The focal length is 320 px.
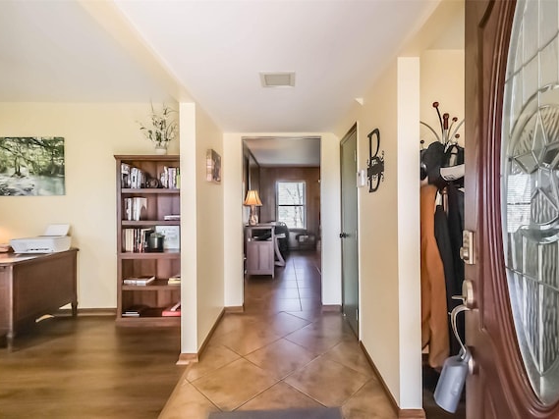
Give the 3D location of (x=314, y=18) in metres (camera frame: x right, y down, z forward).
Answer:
(0.17, -0.89, 1.47)

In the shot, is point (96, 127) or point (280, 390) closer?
point (280, 390)

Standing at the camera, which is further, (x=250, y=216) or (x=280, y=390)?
(x=250, y=216)

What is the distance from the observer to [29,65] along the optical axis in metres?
2.65

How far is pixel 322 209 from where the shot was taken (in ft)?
12.6

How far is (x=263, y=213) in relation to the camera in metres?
9.01

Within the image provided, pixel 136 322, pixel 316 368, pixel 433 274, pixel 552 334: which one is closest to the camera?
pixel 552 334

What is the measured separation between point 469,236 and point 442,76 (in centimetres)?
168

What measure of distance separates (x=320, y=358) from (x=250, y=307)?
1547mm

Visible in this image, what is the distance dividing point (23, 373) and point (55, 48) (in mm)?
2421

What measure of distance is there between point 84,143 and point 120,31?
2.47m

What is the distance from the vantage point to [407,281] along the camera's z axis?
5.86 feet

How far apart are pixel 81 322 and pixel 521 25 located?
13.5 feet

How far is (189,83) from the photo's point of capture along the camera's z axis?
7.26ft

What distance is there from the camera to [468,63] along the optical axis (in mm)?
959

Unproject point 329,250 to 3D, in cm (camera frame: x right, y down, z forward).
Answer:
(61, 50, 379)

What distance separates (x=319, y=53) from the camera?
5.90 feet

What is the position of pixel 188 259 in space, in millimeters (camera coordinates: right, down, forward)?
(-731, 402, 2555)

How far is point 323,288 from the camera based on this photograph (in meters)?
3.80

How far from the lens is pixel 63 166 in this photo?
3.55m

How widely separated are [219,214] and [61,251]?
1644mm

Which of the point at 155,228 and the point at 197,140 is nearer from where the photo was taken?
the point at 197,140

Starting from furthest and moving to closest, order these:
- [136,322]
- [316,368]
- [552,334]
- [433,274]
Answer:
[136,322] → [316,368] → [433,274] → [552,334]
